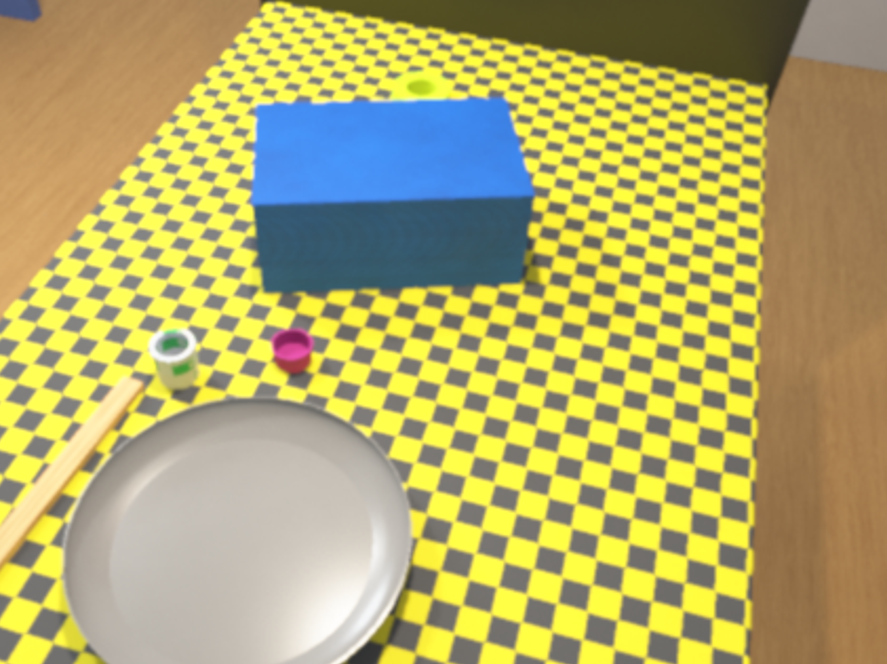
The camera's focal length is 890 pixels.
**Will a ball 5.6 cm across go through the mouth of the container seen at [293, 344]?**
No.

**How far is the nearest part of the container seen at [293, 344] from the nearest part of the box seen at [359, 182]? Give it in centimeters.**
5.8 cm.

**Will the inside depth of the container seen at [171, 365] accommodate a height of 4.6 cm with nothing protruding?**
No.

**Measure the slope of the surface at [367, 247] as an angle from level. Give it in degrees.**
90 deg.

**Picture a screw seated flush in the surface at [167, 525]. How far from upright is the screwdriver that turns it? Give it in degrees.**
0 deg.

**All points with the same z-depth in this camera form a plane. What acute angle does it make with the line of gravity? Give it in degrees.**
46 deg.

